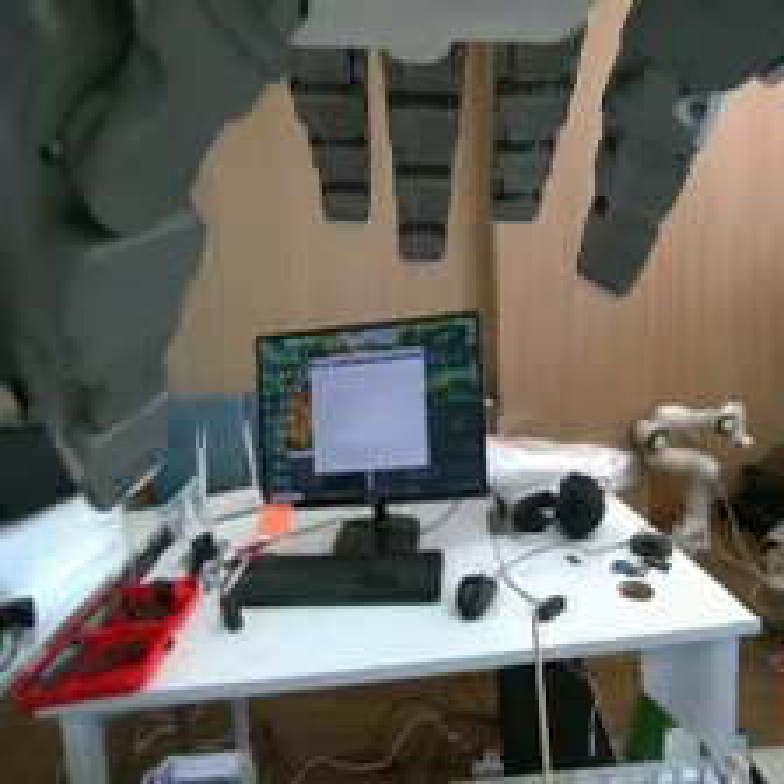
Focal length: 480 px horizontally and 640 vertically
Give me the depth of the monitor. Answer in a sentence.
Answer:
As far as I can tell, the monitor is 115.3 cm from the camera.
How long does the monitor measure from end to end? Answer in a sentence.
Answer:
The real-world length of the monitor comes to approximately 54.0 cm.
